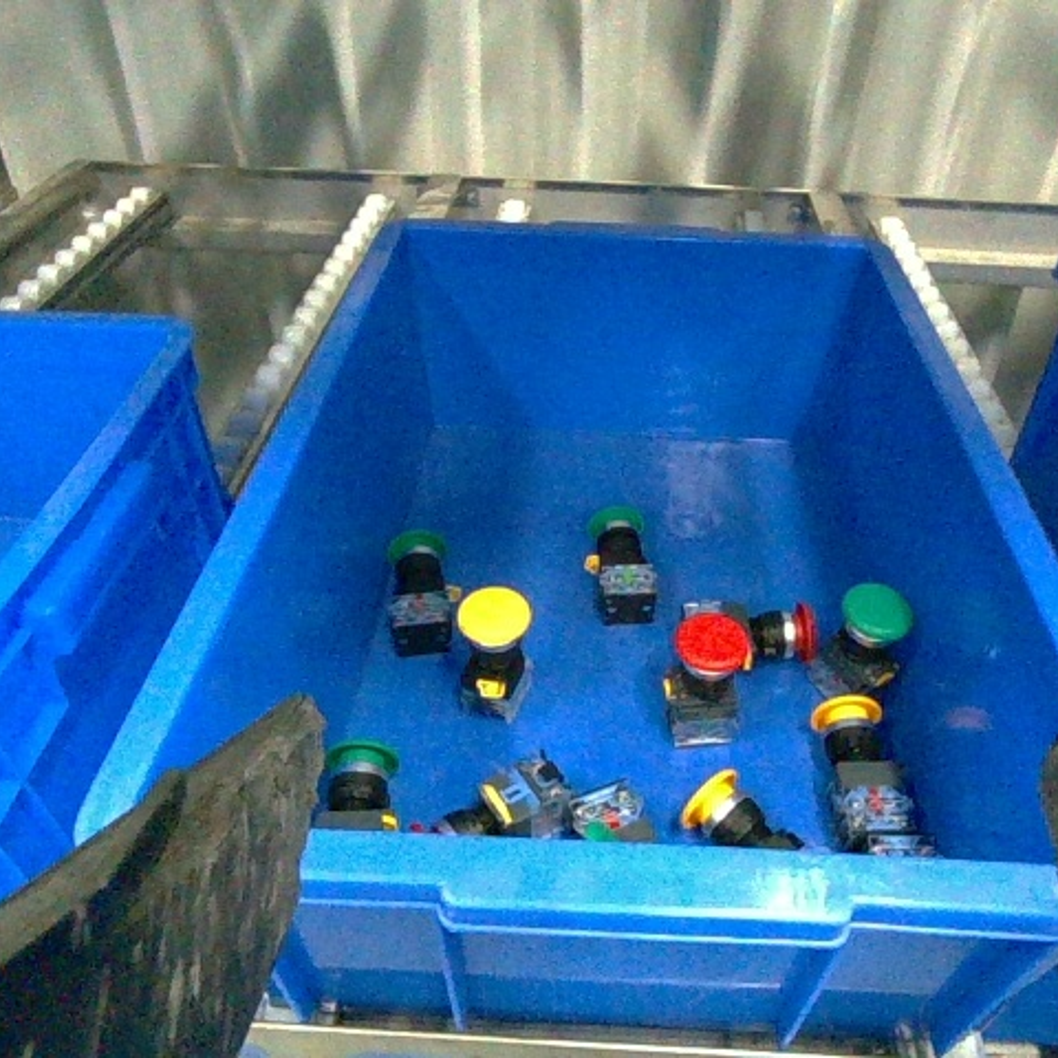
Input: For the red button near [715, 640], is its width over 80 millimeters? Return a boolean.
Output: False
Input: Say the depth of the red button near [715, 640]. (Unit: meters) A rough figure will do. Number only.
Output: 0.47
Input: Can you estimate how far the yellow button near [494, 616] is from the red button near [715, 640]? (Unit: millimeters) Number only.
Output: 118
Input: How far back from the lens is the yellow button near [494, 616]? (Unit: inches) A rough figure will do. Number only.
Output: 19
